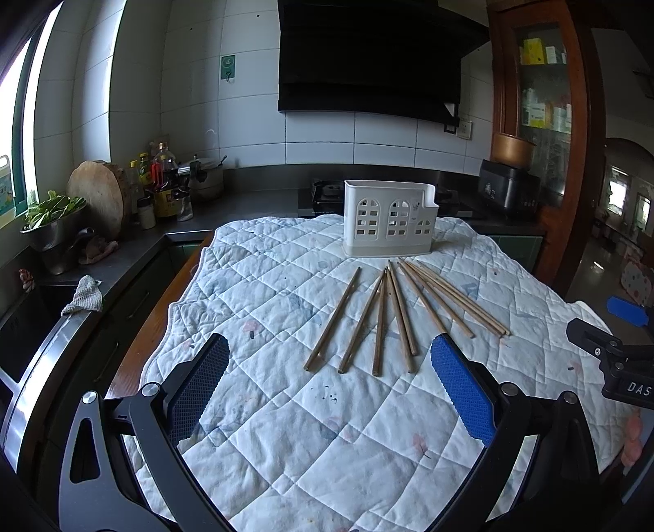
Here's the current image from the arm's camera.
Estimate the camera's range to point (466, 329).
12.0 inches
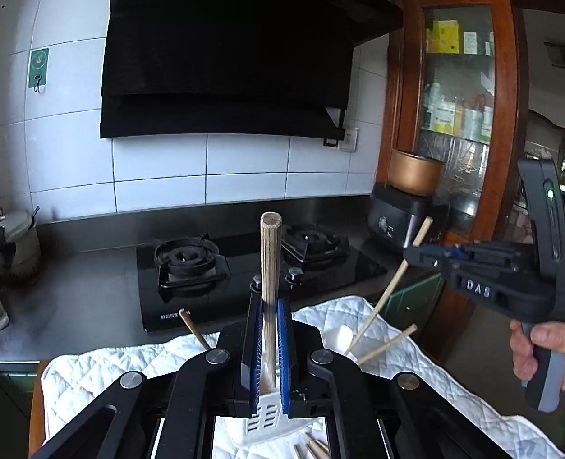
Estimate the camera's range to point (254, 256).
35.0 inches
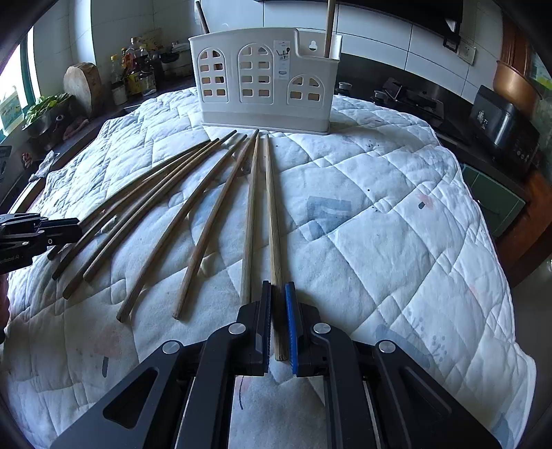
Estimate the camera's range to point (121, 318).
4.1 inches
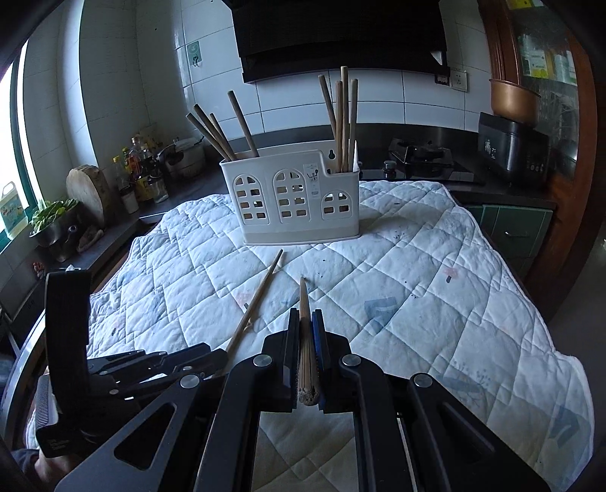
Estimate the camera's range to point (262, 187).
12.3 inches
